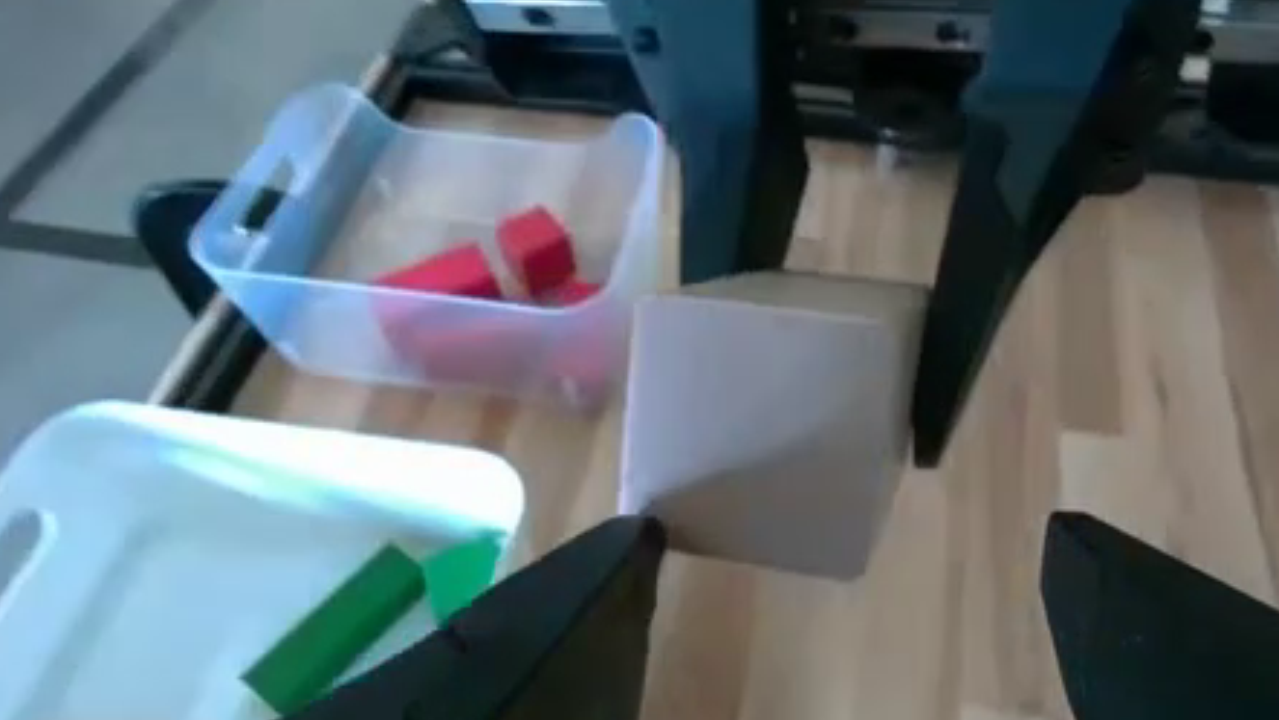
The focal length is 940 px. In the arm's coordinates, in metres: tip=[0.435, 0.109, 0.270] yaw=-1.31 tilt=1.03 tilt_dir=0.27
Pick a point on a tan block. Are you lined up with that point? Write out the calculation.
Tan block: pixel (768, 391)
Where the gripper would land if it went straight down: (865, 564)
Gap right in the image ≈ -0.010 m
Gap up in the image ≈ 0.015 m
Image right, in the arm's axes = (cos(yaw), sin(yaw)) = (cos(-1.31), sin(-1.31)) = (0.258, -0.966)
Image up, in the arm's axes = (-sin(yaw), cos(yaw)) = (0.966, 0.258)
Move = gap right × image right + gap up × image up = -0.010 × (0.258, -0.966) + 0.015 × (0.966, 0.258) = (0.012, 0.014) m
Goal = tip + move = (0.435, 0.109) + (0.012, 0.014) = (0.447, 0.123) m
Length of the move = √(0.012² + 0.014²) = 0.018 m
Lined up (within 0.02 m)? 0.018 < 0.02, so yes
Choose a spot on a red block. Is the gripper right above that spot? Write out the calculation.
Red block: pixel (530, 232)
Where the gripper would land if it went straight down: (865, 564)
Gap right in the image ≈ -0.142 m
Gap up in the image ≈ 0.318 m
Image right, in the arm's axes = (cos(yaw), sin(yaw)) = (cos(-1.31), sin(-1.31)) = (0.258, -0.966)
Image up, in the arm's axes = (-sin(yaw), cos(yaw)) = (0.966, 0.258)
Move = gap right × image right + gap up × image up = -0.142 × (0.258, -0.966) + 0.318 × (0.966, 0.258) = (0.271, 0.219) m
Goal = tip + move = (0.435, 0.109) + (0.271, 0.219) = (0.706, 0.328) m
Length of the move = √(0.271² + 0.219²) = 0.348 m
Lined up (within 0.02 m)? 0.348 ≥ 0.02, so no
